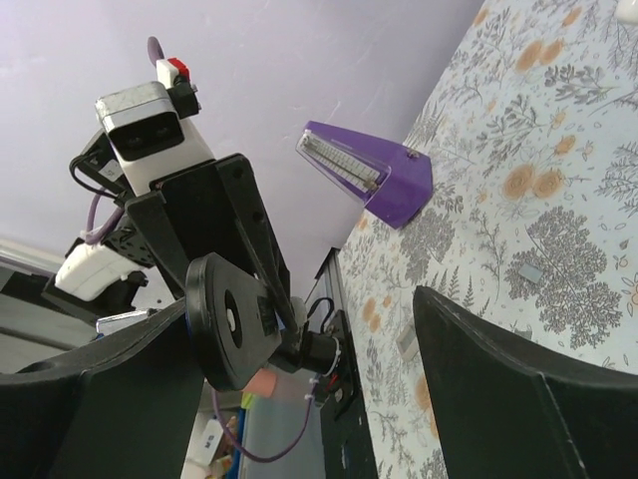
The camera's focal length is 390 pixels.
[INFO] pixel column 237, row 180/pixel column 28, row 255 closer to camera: Pixel column 237, row 180
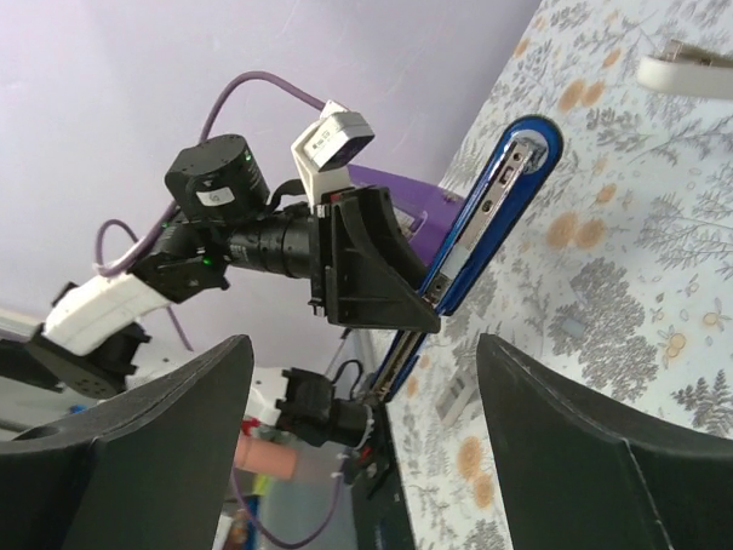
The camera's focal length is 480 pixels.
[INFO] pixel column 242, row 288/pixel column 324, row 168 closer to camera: Pixel column 324, row 168
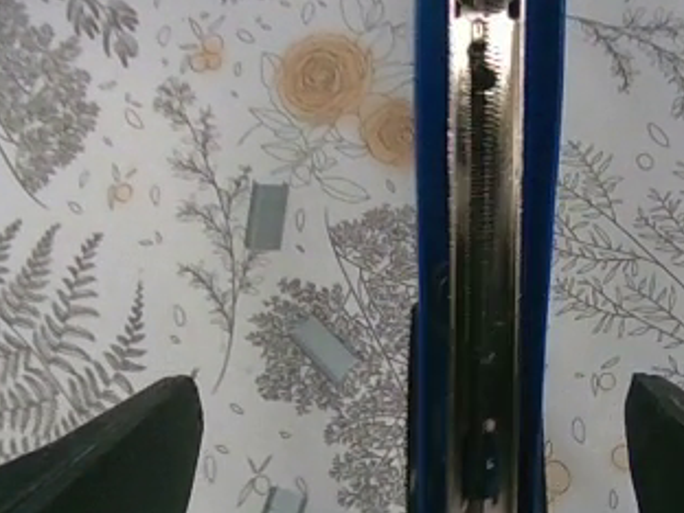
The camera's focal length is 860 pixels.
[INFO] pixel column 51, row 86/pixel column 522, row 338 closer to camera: Pixel column 522, row 338
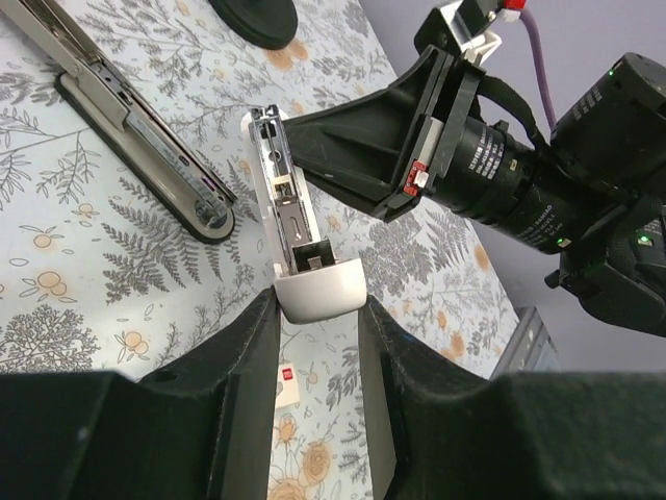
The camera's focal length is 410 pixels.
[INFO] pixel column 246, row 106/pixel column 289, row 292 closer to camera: Pixel column 289, row 292
